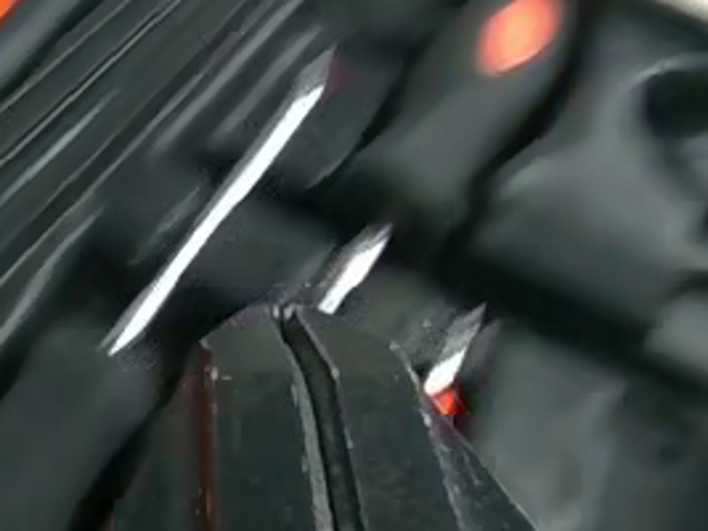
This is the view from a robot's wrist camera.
Could you estimate how far the spot at pixel (367, 195) is from the camera, in mm? Roughly is fine.
170
Is the gap between the camera and the spot at pixel (499, 500) smaller than 45 mm? (Y/N)
N
What distance separates the spot at pixel (690, 264) from the camera, in mm? Roughly is fine.
182
